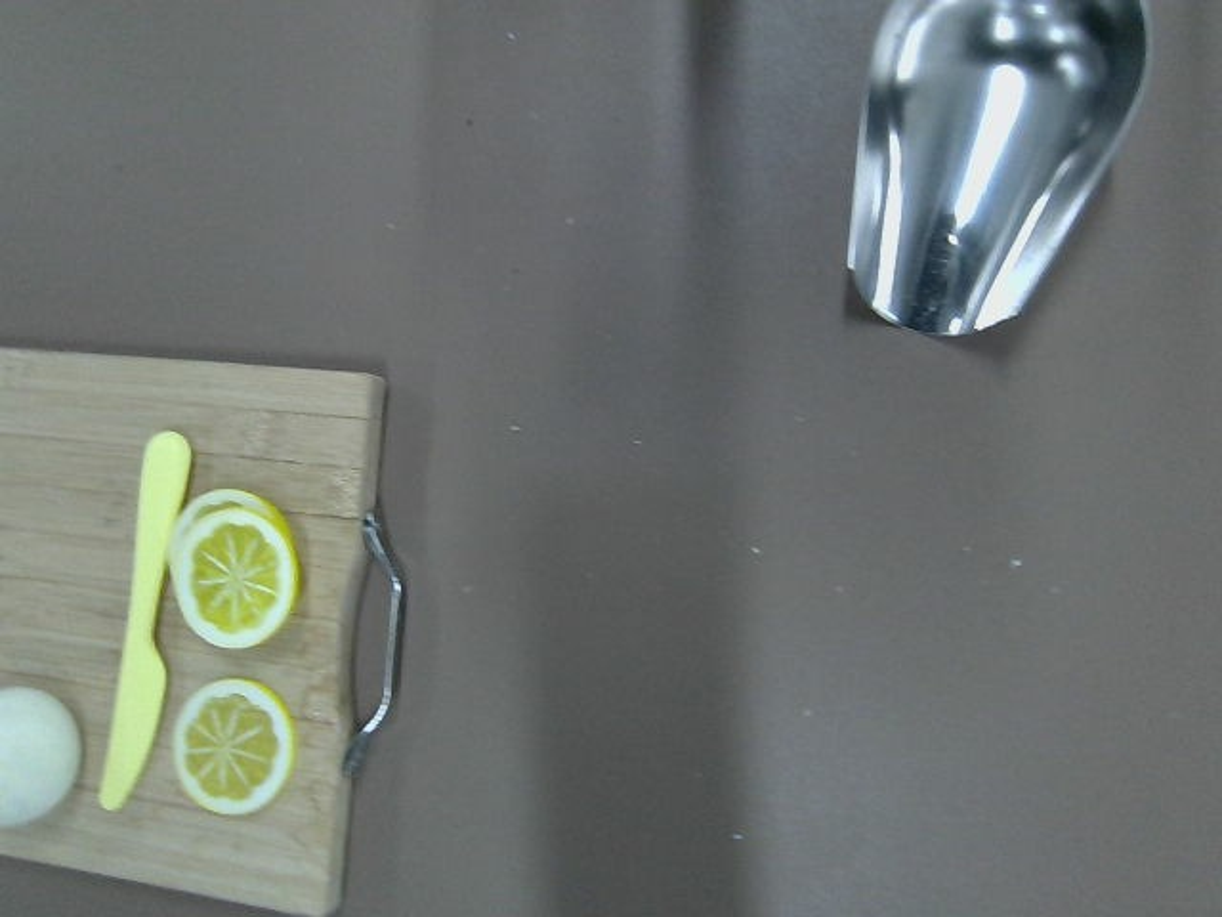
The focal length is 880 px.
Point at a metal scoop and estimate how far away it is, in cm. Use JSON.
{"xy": [999, 100], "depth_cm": 34.1}
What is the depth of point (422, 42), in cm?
41.7
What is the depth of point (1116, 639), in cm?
34.9
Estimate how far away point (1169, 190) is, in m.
0.354
